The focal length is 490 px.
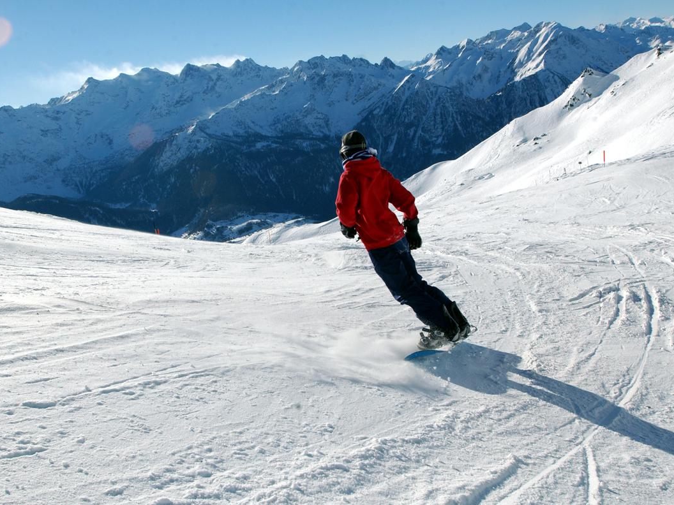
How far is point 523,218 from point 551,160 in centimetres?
4552

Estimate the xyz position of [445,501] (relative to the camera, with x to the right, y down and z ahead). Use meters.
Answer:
(0.59, 1.37, 2.75)

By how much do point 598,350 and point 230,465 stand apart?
13.2ft

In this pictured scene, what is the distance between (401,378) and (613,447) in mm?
1630

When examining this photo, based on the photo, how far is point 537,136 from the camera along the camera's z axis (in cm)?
6940

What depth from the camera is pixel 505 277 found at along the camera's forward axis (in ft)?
27.5

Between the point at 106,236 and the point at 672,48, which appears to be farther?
the point at 672,48

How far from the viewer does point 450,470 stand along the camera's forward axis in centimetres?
304

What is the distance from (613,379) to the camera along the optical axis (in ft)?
14.8

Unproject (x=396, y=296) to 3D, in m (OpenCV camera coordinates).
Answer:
(0.62, 0.47, 5.30)

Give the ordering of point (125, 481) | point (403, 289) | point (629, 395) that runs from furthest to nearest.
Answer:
1. point (403, 289)
2. point (629, 395)
3. point (125, 481)

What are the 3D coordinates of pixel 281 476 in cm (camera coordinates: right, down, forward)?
(-32, 127, 279)

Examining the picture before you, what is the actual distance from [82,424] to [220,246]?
1154 centimetres

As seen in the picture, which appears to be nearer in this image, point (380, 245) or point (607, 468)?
point (607, 468)

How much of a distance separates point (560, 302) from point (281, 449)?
5043mm

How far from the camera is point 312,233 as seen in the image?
68662mm

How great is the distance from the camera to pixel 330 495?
269 cm

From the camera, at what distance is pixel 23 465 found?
2541 millimetres

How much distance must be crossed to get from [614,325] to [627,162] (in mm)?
20145

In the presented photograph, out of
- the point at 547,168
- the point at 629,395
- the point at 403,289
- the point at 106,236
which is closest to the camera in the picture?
the point at 629,395

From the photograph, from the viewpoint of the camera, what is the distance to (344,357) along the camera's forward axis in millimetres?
4881

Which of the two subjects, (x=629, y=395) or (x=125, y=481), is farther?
(x=629, y=395)

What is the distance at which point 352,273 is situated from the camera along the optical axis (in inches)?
356
